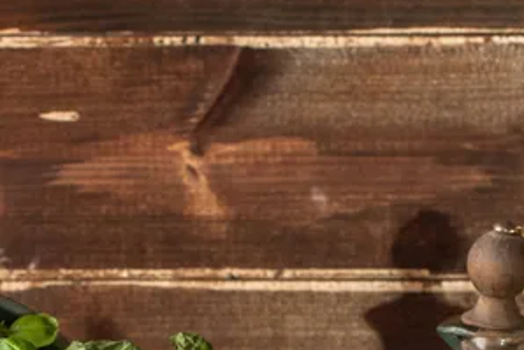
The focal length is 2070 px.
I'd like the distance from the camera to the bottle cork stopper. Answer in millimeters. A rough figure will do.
Looks like 678 mm.
